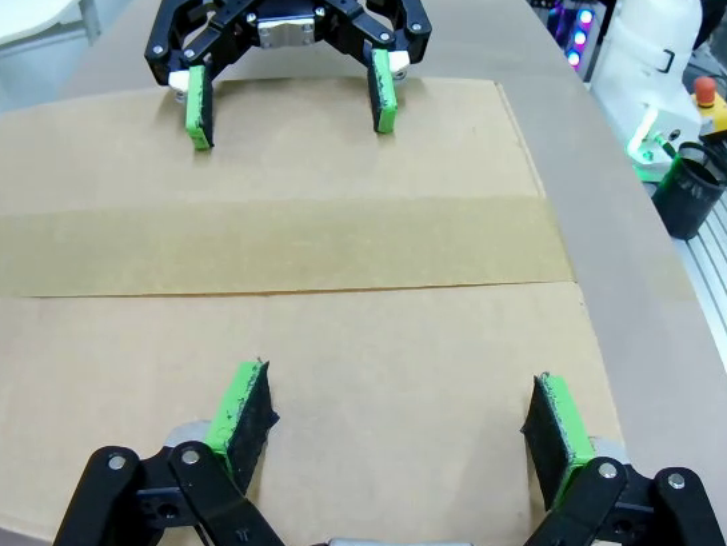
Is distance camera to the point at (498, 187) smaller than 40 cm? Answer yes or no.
yes

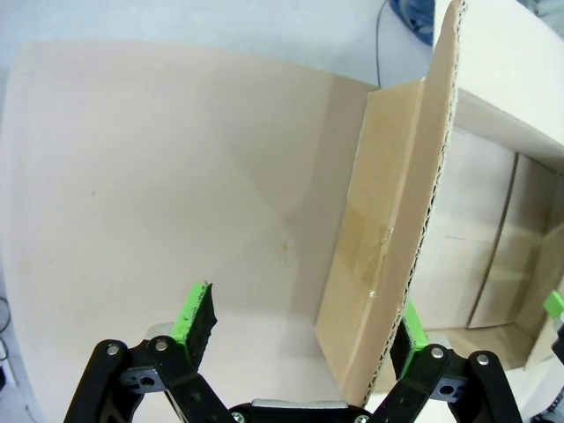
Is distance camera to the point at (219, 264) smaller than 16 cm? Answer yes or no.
no

